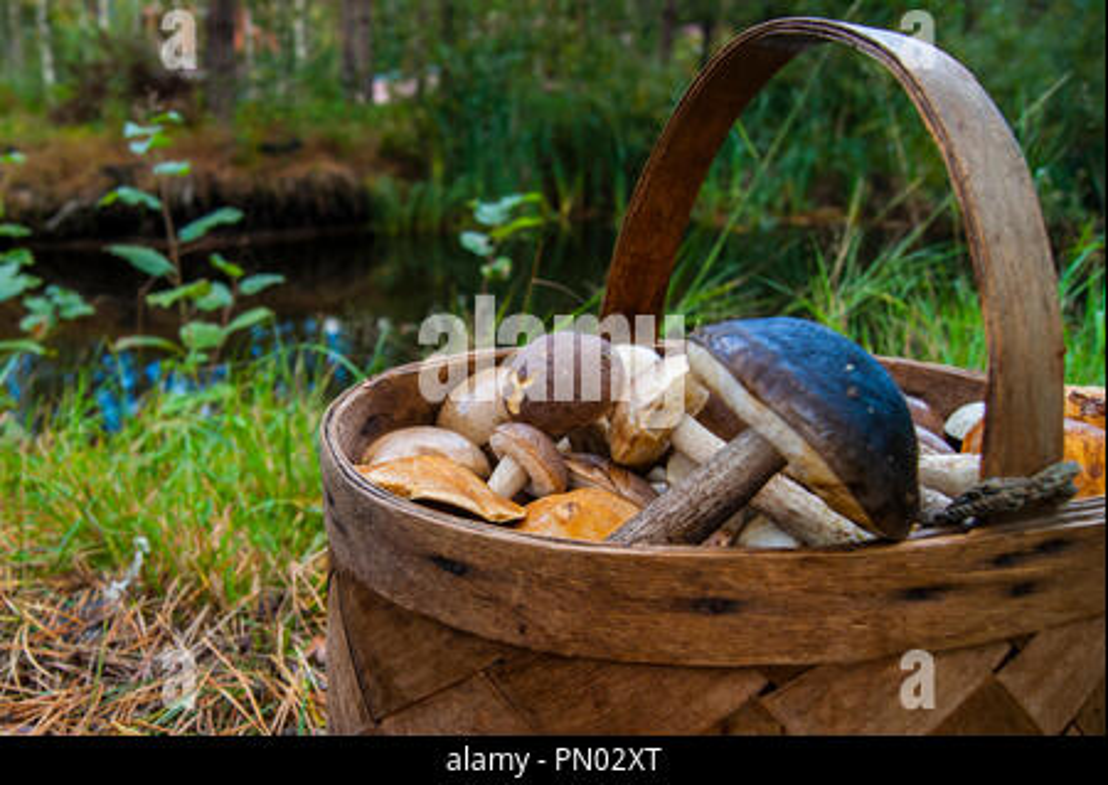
greater camera distance (the orange mushroom cap @ (577, 515), the porcini mushroom @ (794, 431)) = orange mushroom cap
viewer distance to the woven basket handle (cm) = 47.7
the point at (725, 362)-the thick white mushroom stem @ (776, 495) closer to camera = point at (725, 362)
